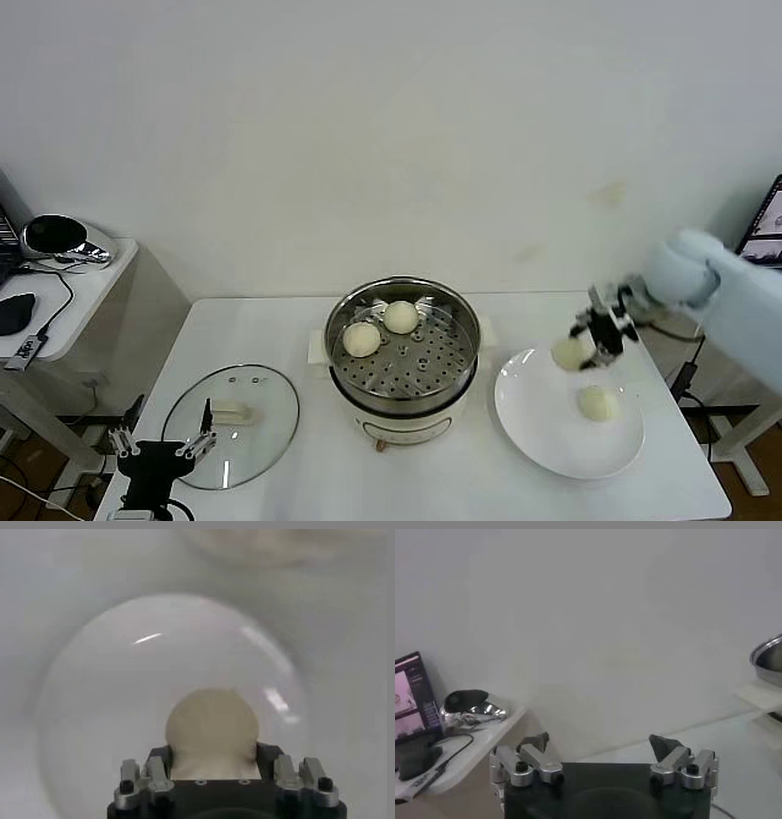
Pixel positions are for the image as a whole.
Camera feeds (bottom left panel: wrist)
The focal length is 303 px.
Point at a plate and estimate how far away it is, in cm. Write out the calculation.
Position in the image: (99, 693)
Edges: (39, 757), (280, 650)
Size in the image = sqrt((280 - 39)**2 + (757 - 650)**2) = 264 px
Real size ~ 29.6 cm
Depth = focal length * real size / size in the image = 303 * 29.6 / 264 = 34.0 cm
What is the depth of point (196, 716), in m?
0.230
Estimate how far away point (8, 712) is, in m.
0.329
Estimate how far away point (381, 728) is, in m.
0.430
